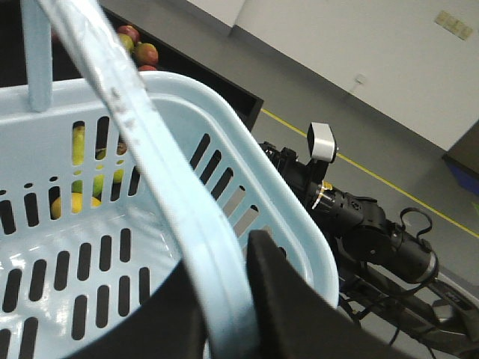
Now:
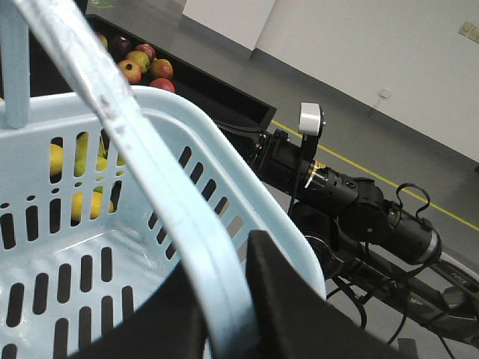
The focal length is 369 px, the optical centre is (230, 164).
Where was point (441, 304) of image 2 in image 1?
[434, 319]
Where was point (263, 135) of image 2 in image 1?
[269, 151]
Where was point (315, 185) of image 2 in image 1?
[322, 207]
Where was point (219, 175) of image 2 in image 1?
moved
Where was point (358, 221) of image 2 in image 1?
[361, 242]
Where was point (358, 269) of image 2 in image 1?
[356, 285]
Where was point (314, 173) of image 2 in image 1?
[322, 194]
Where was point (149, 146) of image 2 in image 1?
moved
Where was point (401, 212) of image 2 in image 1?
[403, 234]
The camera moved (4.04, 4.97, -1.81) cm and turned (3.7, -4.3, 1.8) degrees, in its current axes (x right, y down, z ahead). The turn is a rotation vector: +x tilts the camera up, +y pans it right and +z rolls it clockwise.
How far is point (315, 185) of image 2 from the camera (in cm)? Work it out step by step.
In image 1: (322, 207)
Lens distortion: small
Corrected for the turn = (322, 207) rotated by (-3.7, 4.3, -1.8) degrees = (355, 229)
Shift in y = 229 - 185 = 44 px
Pixels from centre = 229 - 164 = 65 px
Depth = (focal length × move down - pixels from centre × move ahead) / shift = (369 × 4.97 - 65 × (-1.81)) / 44 = (1833.93 - (-117.65)) / 44 = 1951.58 / 44 = 44.4 cm
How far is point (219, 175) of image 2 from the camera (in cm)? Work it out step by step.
In image 1: it moved, so can't triangulate
Depth ≈ 25.3 cm
